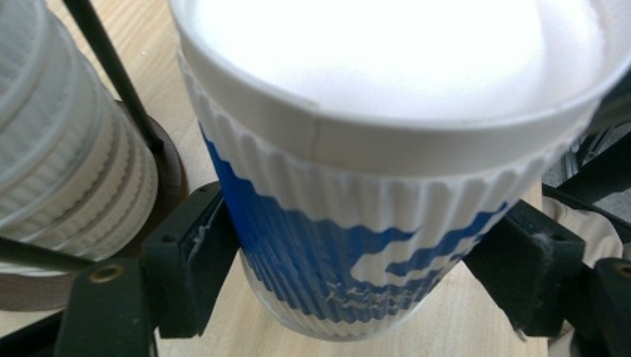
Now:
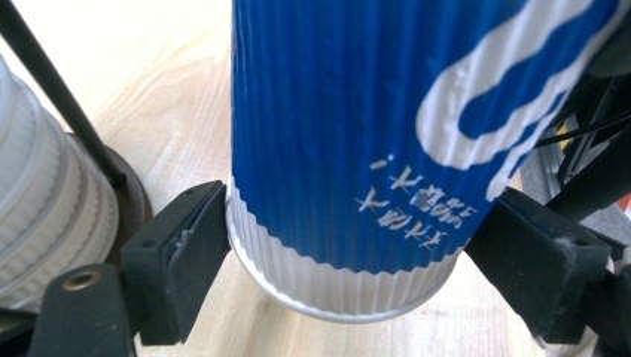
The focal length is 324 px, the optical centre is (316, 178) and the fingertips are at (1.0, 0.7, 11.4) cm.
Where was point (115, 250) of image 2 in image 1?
[153, 215]
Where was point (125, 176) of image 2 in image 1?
[162, 142]
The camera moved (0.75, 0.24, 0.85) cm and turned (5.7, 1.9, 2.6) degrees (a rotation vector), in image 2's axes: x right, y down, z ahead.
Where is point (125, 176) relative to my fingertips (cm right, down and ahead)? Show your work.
In image 1: (162, 142)
Lens distortion: small
With the camera's turn undone = (162, 142) rotated by (-5.7, -1.9, -2.6) degrees = (149, 181)
Disparity in x = 149 - 125 = 24 px
Pixels from centre = 149 - 316 = -167 px
Depth = (focal length * move right - pixels from centre * move ahead) / disparity = (324 * 0.75 - (-167) * 0.85) / 24 = (243 - (-141.95)) / 24 = 384.95 / 24 = 16.0 cm
Right of the camera = (x - centre x) * depth / focal length = (125 - 316) * 16.0 / 324 = -9.4 cm
Down from the camera = (y - centre y) * depth / focal length = (176 - 178) * 16.0 / 324 = -0.1 cm
From the fingertips = (right, down, depth) - fingertips = (-9.4, -0.1, 16.0) - (1.0, 0.7, 11.4) = (-10.4, -0.8, 4.6) cm
Between the fingers? no
